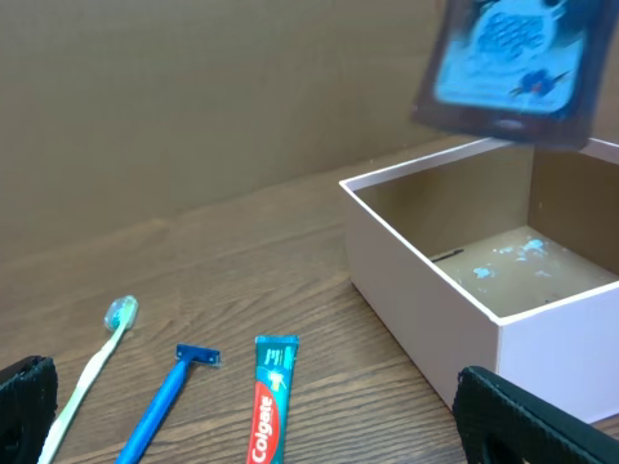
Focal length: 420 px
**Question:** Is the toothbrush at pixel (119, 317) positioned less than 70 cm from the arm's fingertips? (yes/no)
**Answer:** yes

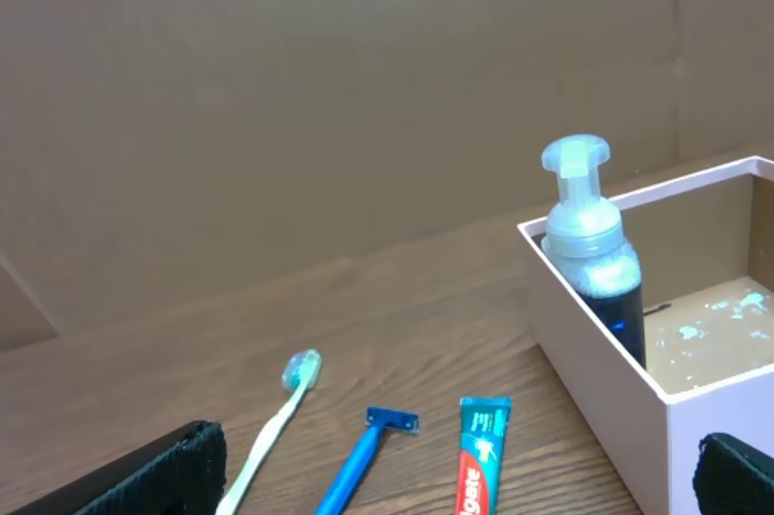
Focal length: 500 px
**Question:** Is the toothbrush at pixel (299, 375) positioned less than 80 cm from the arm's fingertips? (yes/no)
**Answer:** yes

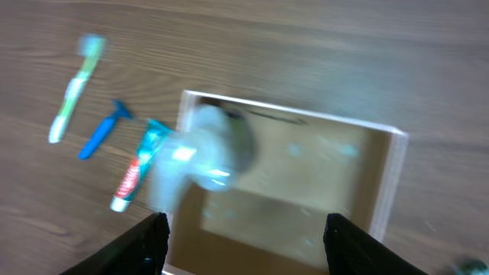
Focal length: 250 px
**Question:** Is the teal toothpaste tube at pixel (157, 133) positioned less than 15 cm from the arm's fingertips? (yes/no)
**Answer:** no

